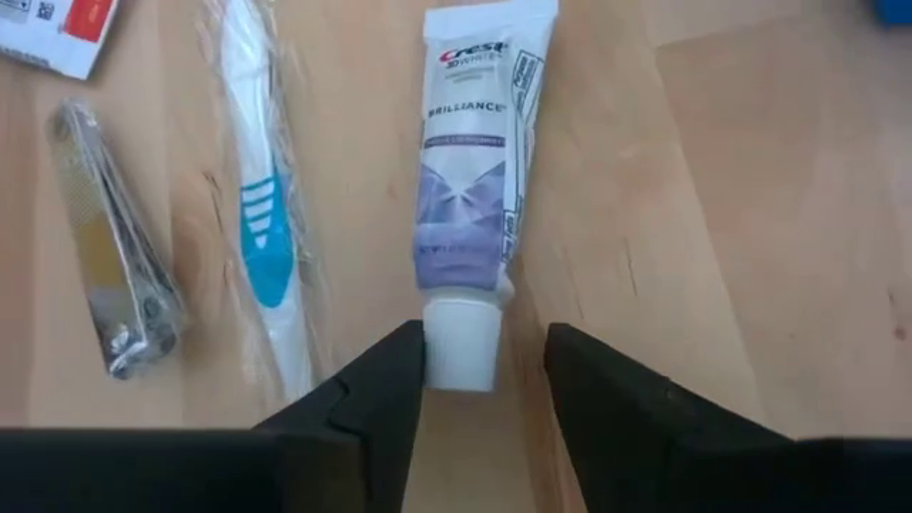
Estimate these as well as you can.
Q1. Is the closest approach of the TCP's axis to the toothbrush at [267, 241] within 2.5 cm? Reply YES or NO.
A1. NO

